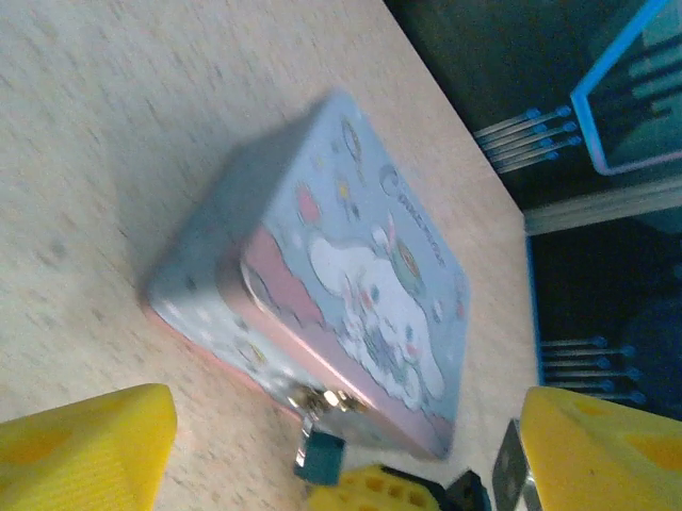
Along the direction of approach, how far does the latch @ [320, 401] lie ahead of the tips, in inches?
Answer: 2.8 in.
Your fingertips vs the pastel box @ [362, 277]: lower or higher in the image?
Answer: Lower.
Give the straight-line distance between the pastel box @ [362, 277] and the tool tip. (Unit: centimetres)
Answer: 10.3 cm.
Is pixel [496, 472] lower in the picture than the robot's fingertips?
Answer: Yes.
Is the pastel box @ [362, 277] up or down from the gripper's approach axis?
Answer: Down.
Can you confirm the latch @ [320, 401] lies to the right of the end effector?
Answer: No.
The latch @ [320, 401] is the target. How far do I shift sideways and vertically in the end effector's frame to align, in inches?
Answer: 0.5 in left; 2.9 in down.
